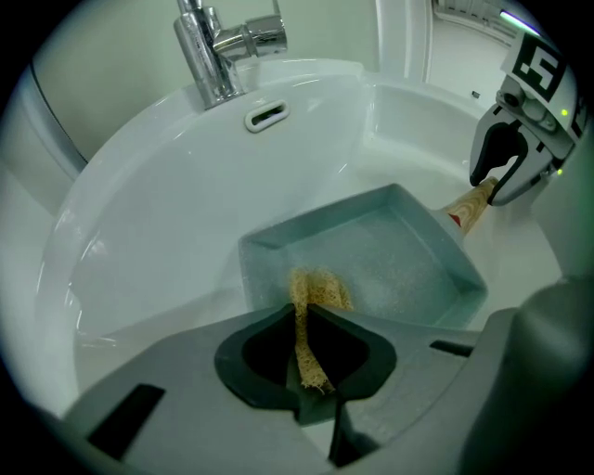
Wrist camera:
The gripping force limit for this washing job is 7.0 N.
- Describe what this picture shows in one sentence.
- A gripper holds a tan, rough-textured scrubber over a square pan in a white sink, while another gripper is at the pan's wooden handle.
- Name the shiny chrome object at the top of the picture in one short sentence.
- It is a faucet.
- Quick one: depth of the surface at (x=305, y=276) (meters)? Round it.
- From the viewpoint of this photo, the surface at (x=305, y=276) is 0.12 metres away.
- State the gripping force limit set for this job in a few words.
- 7.0 N
- farther from camera: the surface at (x=391, y=123) than the square grey-green pan located at (x=371, y=255)? Reply YES or NO.
- YES
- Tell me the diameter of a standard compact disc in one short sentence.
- A standard compact disc is 12 centimetres in diameter.
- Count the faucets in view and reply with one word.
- One
